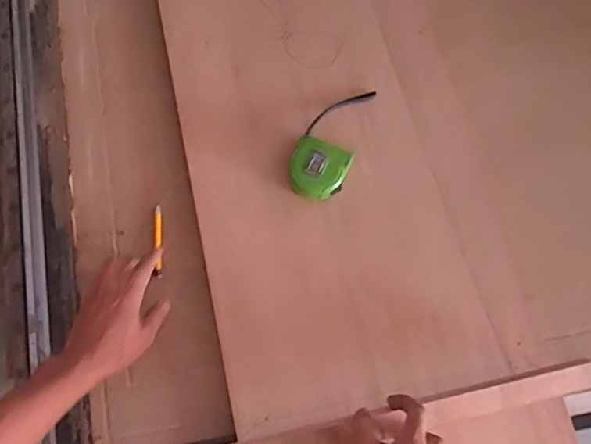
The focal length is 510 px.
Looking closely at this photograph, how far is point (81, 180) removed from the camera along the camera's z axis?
69.2 cm

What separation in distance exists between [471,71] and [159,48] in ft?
1.48

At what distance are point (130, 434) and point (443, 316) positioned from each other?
404mm

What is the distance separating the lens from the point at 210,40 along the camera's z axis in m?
0.73

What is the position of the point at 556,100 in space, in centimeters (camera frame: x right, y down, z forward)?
(38.6, -18.0, 76.1)

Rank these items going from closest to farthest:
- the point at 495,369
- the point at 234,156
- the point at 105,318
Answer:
the point at 105,318, the point at 495,369, the point at 234,156

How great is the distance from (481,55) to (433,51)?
7.3 cm

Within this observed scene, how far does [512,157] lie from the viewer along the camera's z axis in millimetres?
718

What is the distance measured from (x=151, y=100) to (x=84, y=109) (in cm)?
9.4

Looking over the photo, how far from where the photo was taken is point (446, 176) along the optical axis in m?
0.70

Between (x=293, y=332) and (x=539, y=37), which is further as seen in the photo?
(x=539, y=37)

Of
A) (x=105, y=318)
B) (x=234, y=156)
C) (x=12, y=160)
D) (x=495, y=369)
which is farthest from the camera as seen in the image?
(x=12, y=160)

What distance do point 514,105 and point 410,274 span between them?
0.31 metres

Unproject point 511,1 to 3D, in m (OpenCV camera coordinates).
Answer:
(0.326, -0.332, 0.776)

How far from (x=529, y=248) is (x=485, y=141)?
0.520ft

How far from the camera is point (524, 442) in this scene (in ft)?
1.97

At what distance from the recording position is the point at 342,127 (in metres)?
0.71

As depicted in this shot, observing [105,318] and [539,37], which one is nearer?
[105,318]

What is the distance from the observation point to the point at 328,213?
26.40 inches

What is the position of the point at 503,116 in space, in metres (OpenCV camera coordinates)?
(0.298, -0.152, 0.736)

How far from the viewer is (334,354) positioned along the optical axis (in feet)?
2.08

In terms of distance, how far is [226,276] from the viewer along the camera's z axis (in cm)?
65.6

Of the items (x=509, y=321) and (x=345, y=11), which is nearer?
(x=509, y=321)
